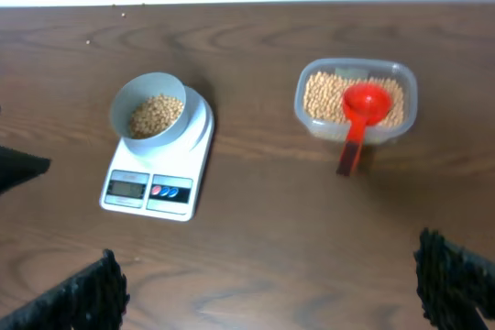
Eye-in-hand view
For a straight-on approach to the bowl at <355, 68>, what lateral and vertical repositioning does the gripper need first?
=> Right by 14 cm / up by 2 cm.
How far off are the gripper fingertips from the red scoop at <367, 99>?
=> 37 cm.
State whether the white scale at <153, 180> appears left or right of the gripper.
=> Left.
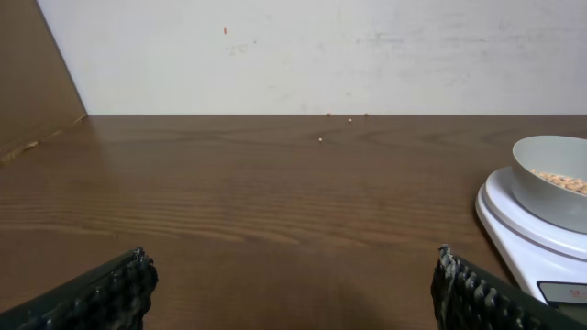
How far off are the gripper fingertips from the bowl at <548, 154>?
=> 37 cm.
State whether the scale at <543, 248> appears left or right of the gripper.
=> Right.
